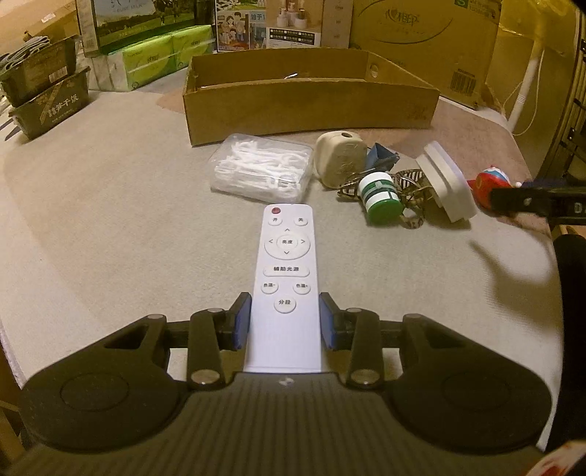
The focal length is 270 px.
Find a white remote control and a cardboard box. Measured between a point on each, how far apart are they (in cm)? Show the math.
White remote control: at (284, 333), depth ≈ 12.8 cm
Cardboard box: at (259, 91), depth ≈ 25.6 cm
Gap in the image plane ≈ 19.7 cm
Depth gap = 25.6 − 12.8 = 12.8 cm
Straight-line distance = √(gap in the image plane² + depth gap²) = √(19.7² + 12.8²) = 23.5 cm
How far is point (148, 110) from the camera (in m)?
0.368
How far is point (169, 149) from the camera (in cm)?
28.6
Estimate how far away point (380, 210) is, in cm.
20.7
